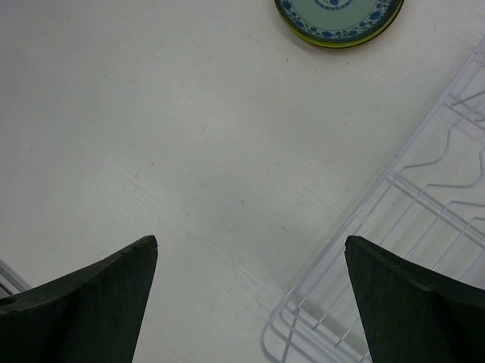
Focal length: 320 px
Pretend the robot grabs the top plate near (327, 23) and brings it to the rack near (434, 210). Does the gripper carry it left or right in the frame?
A) right
B) left
A
Where is the top plate near (327, 23) vertically in the frame compared to the rack near (434, 210), up or down?
A) down
B) up
B
After the gripper moves 9 inches in its pointing direction, are the fingertips beyond the point level with the top plate near (327, 23)?
A) No
B) Yes
A
